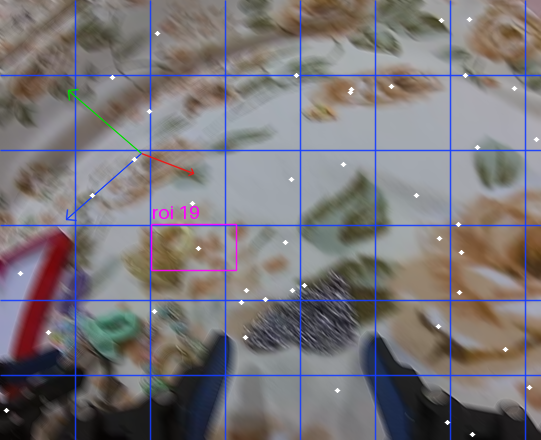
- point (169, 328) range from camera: 0.15m
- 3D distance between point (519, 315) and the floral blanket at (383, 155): 0.14m
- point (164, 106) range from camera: 0.42m
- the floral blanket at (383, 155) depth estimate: 0.19m
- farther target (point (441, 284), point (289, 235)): Point (289, 235)
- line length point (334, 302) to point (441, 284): 0.05m
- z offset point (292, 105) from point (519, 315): 0.21m
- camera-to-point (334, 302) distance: 0.13m
